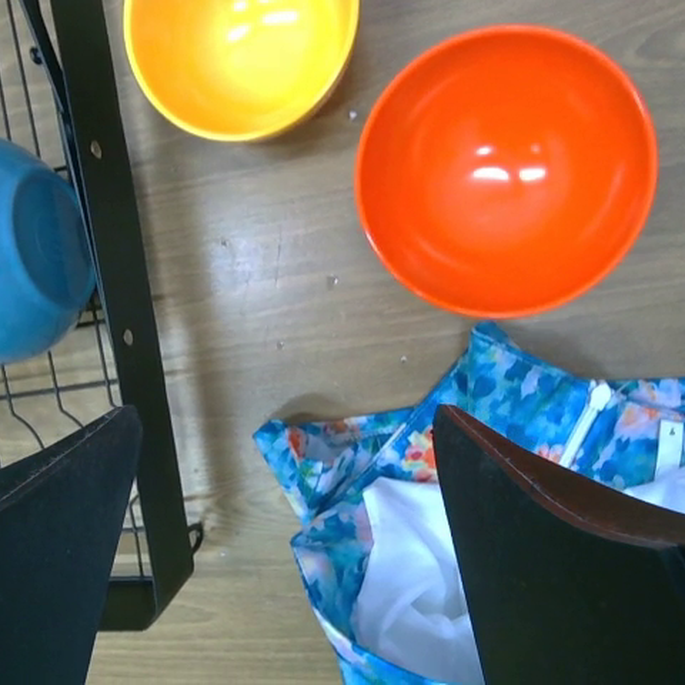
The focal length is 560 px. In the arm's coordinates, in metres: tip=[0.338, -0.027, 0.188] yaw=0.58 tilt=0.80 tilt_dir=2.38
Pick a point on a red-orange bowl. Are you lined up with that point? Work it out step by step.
Red-orange bowl: at (505, 164)
Where the gripper would land, going straight down: (366, 350)
Offset right in the image ≈ 0.068 m
Offset up in the image ≈ 0.087 m
Image right, in the arm's axes = (cos(yaw), sin(yaw)) = (cos(0.58), sin(0.58)) = (0.836, 0.548)
Image up, in the arm's axes = (-sin(yaw), cos(yaw)) = (-0.548, 0.836)
Move = offset right × image right + offset up × image up = 0.068 × (0.836, 0.548) + 0.087 × (-0.548, 0.836) = (0.009, 0.110) m
New position = tip + move = (0.338, -0.027) + (0.009, 0.110) = (0.347, 0.083) m
Distance to move = √(0.009² + 0.110²) = 0.110 m
Lined up (within 0.02 m)? 0.110 ≥ 0.02, so no
